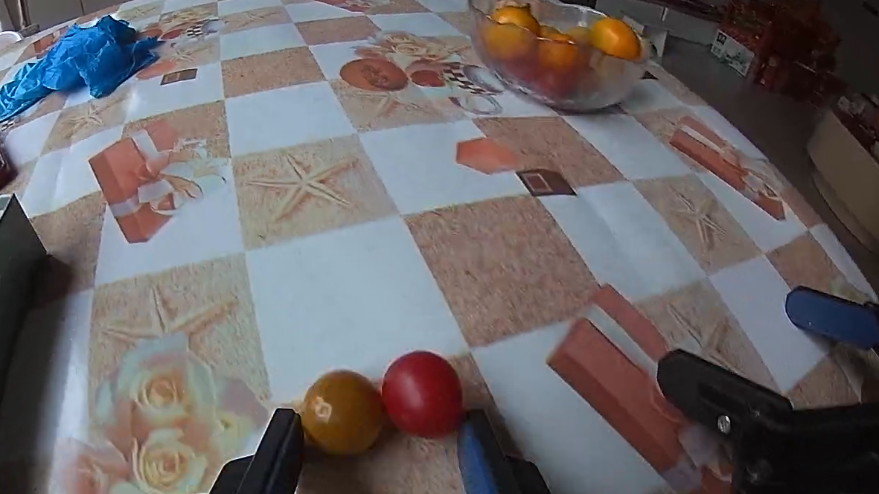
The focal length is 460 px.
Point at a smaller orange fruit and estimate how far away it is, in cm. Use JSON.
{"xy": [613, 38], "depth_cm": 23.0}
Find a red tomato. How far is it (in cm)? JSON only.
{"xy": [423, 390], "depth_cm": 11.1}
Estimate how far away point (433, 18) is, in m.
0.343
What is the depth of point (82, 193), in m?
0.191
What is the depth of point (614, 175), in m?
0.211
